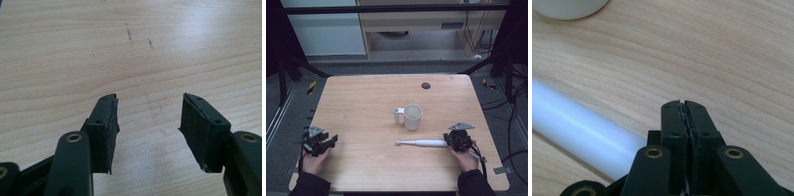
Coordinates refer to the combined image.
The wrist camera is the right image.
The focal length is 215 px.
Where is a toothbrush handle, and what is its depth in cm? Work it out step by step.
Position in the image: (554, 118)
Edge pixels: (532, 129), (553, 89)
Size in pixels = √((553 − 532)² + (129 − 89)²) = 45 px
Actual size ≈ 2.7 cm
Distance from the camera = focal length × actual size / size in pixels = 215 × 2.7 / 45 = 12.9 cm
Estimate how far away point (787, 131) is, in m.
0.13
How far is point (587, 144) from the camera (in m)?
0.11
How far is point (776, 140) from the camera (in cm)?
12.8
